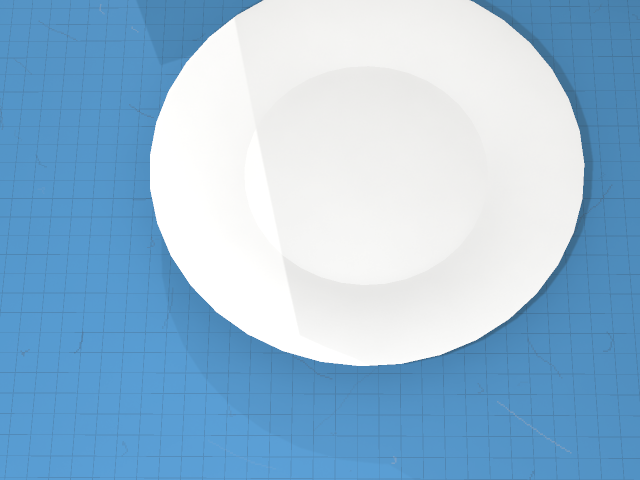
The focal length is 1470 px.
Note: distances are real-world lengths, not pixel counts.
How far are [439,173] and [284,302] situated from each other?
101mm

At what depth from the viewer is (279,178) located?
70.8 cm

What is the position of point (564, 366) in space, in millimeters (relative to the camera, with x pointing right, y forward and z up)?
(111, 671, -58)

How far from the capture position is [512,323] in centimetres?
68.0

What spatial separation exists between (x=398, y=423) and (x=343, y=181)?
0.122m

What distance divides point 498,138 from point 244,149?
12.3 cm

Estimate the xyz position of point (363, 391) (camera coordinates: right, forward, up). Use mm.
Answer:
(20, 669, -69)

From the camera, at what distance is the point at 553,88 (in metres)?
0.711

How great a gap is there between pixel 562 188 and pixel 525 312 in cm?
6.1

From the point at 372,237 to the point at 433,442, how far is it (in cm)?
10.2

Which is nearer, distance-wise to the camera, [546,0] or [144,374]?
[144,374]

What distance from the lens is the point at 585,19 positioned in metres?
0.745

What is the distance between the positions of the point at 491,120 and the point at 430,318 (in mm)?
110

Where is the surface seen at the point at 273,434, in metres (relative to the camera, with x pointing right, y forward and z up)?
(-0.021, 0.662, -0.087)

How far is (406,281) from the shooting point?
26.96 inches

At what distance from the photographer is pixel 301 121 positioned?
72.1cm

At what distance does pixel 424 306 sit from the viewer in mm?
673

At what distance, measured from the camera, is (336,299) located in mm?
678

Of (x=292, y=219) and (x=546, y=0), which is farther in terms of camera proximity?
(x=546, y=0)

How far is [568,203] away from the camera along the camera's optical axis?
68.6 cm

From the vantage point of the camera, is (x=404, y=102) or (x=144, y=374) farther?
(x=404, y=102)
